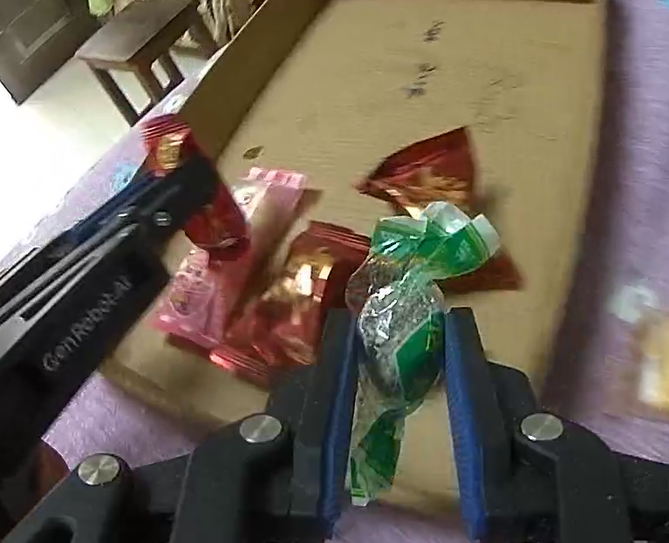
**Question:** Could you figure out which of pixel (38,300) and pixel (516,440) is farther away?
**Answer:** pixel (38,300)

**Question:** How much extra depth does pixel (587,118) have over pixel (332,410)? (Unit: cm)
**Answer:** 10.8 cm

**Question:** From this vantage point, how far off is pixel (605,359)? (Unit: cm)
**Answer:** 17.5 cm

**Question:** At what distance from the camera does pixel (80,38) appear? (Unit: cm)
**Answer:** 267.7 cm

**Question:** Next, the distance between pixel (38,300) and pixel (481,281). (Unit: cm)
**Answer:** 15.8 cm

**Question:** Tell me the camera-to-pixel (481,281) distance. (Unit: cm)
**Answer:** 20.7 cm

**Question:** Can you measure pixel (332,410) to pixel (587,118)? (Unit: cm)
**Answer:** 17.3 cm

